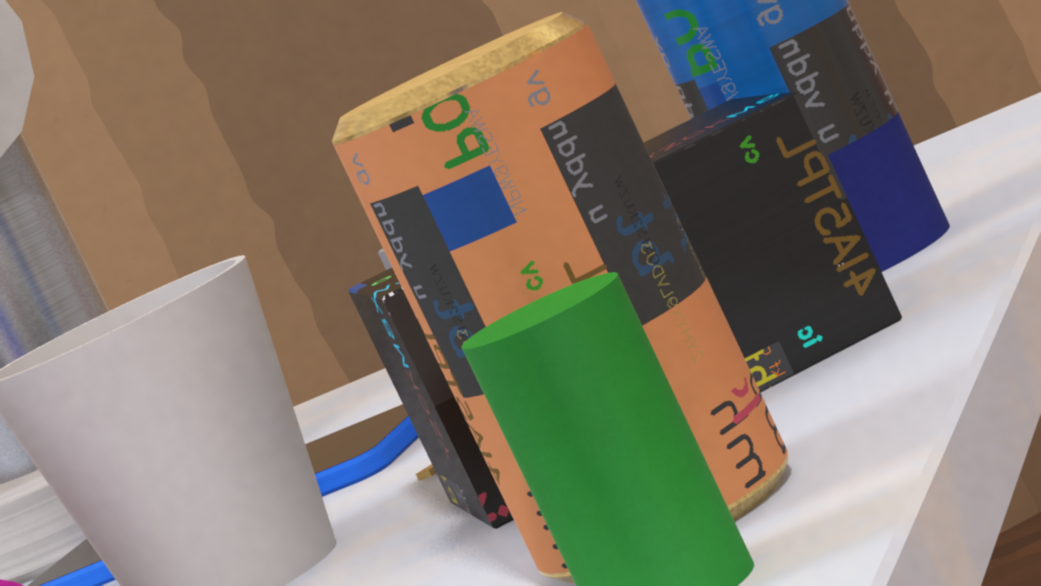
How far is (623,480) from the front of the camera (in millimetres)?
608

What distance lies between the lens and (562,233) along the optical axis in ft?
2.16

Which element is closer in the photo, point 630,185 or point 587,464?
point 587,464

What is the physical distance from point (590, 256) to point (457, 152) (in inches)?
1.50

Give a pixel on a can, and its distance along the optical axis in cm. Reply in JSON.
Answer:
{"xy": [537, 216], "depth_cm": 65.6}

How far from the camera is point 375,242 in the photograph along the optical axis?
340.9cm

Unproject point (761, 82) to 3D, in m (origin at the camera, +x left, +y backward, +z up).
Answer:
(-0.074, -0.890, 0.064)

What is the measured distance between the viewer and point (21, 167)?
1113mm

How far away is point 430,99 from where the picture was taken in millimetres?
653

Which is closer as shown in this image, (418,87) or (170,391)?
(418,87)

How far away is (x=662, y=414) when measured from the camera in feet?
2.01

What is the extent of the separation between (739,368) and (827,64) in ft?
0.76

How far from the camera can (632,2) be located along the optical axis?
345.8 cm

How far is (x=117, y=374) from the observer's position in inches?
32.62

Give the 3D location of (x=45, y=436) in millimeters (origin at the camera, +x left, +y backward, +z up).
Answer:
(137, -843, -42)

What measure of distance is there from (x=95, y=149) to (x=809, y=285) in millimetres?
2605

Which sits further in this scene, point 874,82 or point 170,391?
point 874,82
